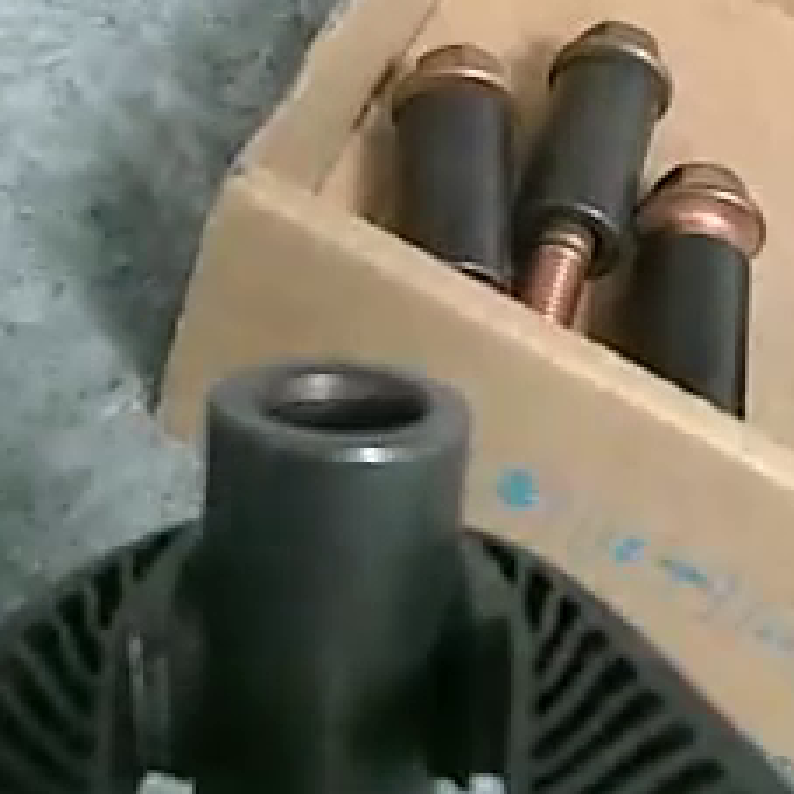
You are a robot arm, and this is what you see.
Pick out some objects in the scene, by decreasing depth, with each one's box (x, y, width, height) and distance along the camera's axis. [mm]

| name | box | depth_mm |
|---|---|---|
| bolt with black sleeve | [518, 21, 154, 304] | 252 |
| bolt with black sleeve | [619, 161, 147, 255] | 239 |

